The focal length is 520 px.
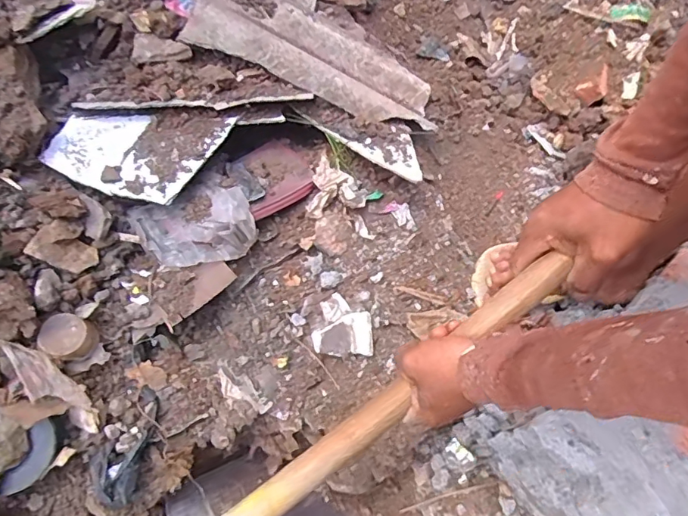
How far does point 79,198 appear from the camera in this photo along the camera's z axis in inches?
21.05

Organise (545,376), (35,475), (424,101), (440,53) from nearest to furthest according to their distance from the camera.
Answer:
(545,376) < (35,475) < (424,101) < (440,53)

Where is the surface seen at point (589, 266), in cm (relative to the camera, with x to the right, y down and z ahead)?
(17.7, 0.6, 37.2)

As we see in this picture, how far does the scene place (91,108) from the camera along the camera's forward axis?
1.866ft

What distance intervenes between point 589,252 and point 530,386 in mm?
111

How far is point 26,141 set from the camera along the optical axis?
0.529m

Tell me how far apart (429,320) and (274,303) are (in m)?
0.192

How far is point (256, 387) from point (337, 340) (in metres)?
0.105

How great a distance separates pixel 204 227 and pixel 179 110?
143mm

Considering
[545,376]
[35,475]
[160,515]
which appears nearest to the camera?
[545,376]

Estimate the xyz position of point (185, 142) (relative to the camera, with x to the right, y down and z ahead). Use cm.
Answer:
(-18.0, -13.2, 58.8)

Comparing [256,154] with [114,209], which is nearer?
[114,209]

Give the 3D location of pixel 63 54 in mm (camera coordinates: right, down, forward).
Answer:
(-328, -238, 602)

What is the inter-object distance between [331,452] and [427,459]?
0.893 feet

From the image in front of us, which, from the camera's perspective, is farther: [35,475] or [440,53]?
[440,53]

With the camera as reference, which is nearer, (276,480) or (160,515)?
(276,480)

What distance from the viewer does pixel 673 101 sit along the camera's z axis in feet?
1.057

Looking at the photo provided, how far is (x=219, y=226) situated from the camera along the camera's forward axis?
567mm

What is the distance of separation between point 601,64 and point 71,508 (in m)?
0.987

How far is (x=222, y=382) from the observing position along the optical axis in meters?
0.569

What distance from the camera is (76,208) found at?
0.528 m

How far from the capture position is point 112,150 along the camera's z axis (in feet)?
1.889

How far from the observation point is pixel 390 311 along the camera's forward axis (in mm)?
632
